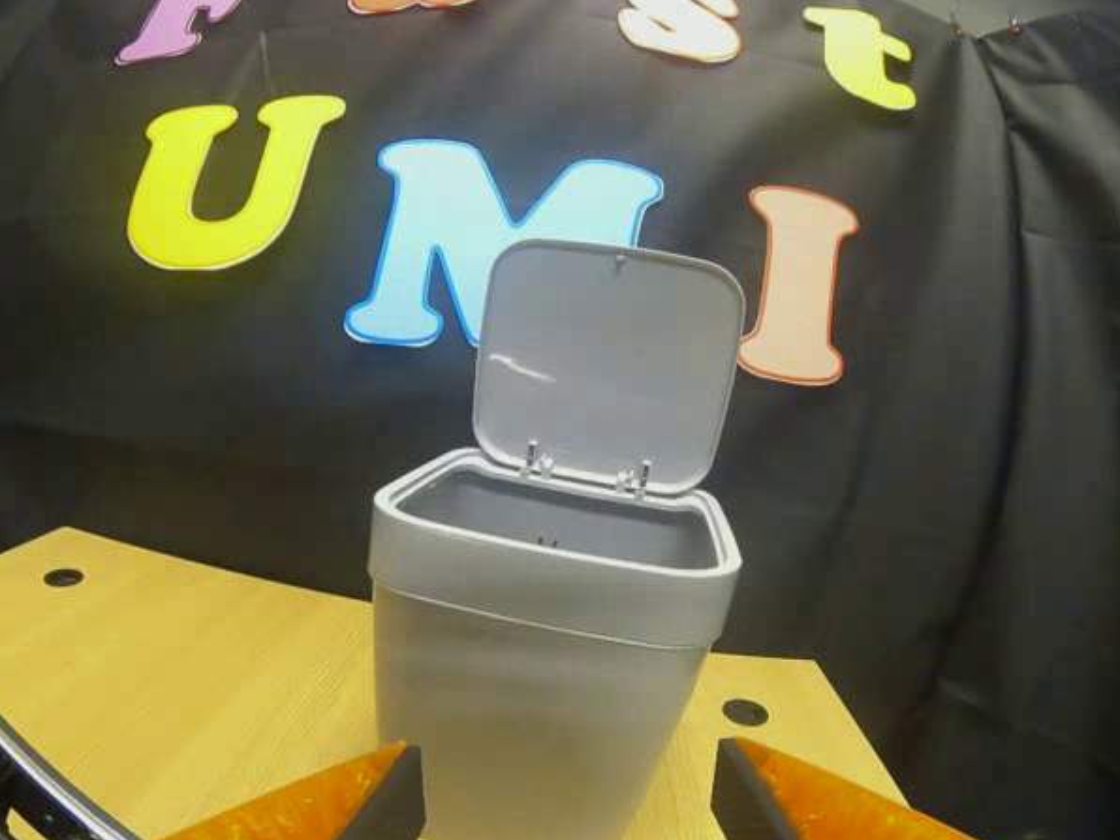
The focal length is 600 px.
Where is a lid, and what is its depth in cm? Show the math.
Pixel: (615, 318)
Edges: (480, 346), (731, 381)
Span in the image = √((731 - 480)² + (381 - 346)²) = 253 px
Actual span ≈ 19.4 cm
Distance from the camera = focal length · actual span / span in the image = 600 · 19.4 / 253 = 46.0 cm
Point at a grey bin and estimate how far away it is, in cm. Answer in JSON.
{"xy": [482, 577], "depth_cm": 28.4}
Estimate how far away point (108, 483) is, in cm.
63.5
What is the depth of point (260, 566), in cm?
71.4
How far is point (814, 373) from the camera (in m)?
0.718
